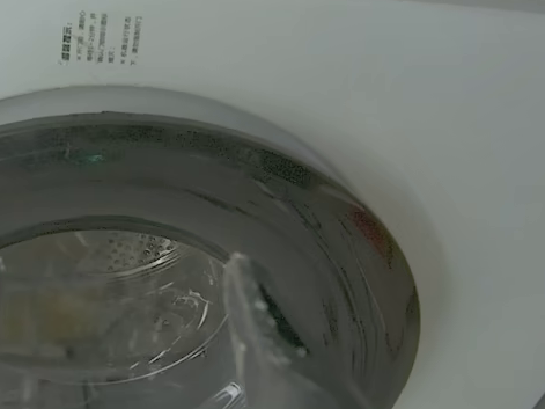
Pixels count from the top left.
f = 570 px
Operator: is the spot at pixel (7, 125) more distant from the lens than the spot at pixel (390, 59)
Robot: No
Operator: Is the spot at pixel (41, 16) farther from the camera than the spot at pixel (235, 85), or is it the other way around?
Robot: The spot at pixel (235, 85) lies farther out.
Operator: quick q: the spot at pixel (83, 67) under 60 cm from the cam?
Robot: Yes
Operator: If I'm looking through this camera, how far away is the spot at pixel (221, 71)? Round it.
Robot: Roughly 38 cm from the viewpoint.
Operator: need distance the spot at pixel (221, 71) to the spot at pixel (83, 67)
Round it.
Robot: Just about 9 cm.
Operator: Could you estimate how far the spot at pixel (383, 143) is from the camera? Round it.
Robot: Roughly 45 cm from the viewpoint.
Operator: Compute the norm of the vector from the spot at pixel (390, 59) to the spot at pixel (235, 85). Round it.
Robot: About 10 cm, straight-line.
